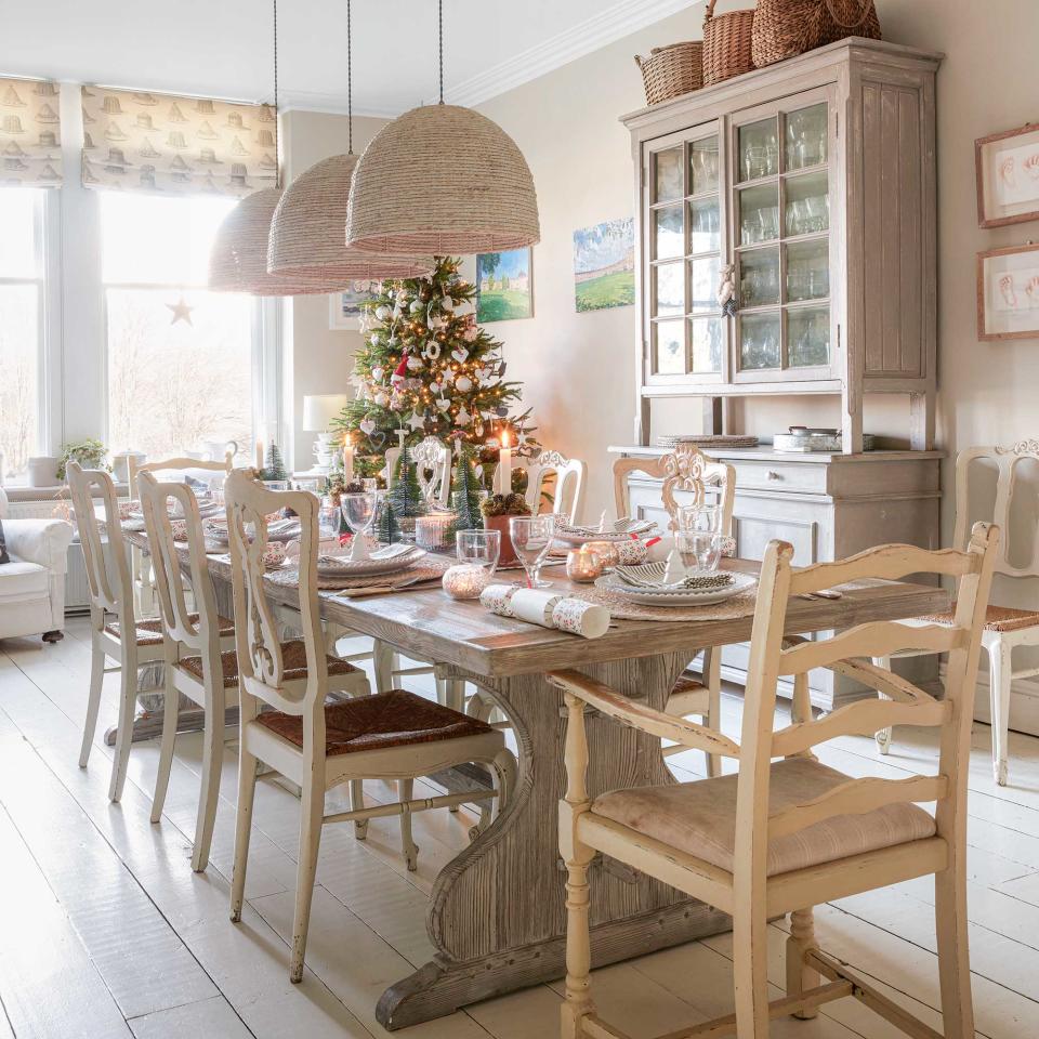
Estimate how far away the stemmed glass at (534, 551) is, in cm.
226.4
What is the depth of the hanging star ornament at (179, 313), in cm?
705.5
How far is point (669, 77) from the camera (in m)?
4.617
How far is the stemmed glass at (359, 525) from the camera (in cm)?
282.4
